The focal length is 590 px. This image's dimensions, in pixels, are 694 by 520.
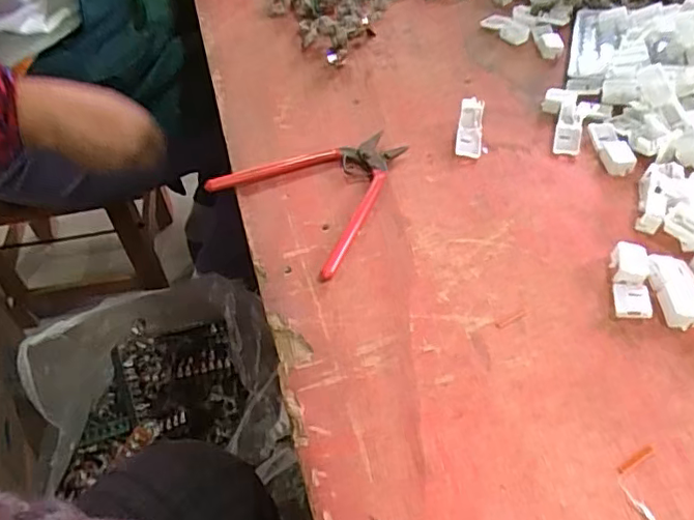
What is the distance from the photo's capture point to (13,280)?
3.508 feet

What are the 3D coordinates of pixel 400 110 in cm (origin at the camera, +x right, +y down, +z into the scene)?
(4.7, -13.1, 52.0)

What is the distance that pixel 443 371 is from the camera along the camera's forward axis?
13.40 inches

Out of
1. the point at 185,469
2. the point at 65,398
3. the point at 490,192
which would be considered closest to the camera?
the point at 185,469

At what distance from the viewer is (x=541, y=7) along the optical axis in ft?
2.071

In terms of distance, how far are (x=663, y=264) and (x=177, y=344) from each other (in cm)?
61.1

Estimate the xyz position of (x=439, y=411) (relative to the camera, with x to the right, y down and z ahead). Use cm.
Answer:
(5.0, 8.2, 32.2)

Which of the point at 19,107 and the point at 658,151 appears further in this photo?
the point at 19,107

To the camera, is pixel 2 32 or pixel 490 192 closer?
pixel 490 192

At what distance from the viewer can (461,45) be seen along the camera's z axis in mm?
609

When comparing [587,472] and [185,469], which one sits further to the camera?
[185,469]

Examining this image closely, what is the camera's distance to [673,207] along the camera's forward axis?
1.301 feet

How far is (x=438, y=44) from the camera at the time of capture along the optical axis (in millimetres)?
626

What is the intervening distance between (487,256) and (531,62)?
27.6 cm

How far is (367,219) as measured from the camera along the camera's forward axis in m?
0.429

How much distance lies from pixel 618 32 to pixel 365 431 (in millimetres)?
478

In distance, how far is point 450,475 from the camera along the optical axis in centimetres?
29.7

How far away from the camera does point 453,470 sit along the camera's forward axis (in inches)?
11.78

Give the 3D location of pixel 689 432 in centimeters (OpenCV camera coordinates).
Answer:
(17.6, 8.9, 30.6)

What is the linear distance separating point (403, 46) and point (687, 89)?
27.1 cm

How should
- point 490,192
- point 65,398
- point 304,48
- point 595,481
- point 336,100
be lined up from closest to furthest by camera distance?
point 595,481 < point 490,192 < point 336,100 < point 304,48 < point 65,398

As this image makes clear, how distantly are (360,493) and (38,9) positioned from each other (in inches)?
25.88

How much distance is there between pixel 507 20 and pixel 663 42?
15.7 centimetres
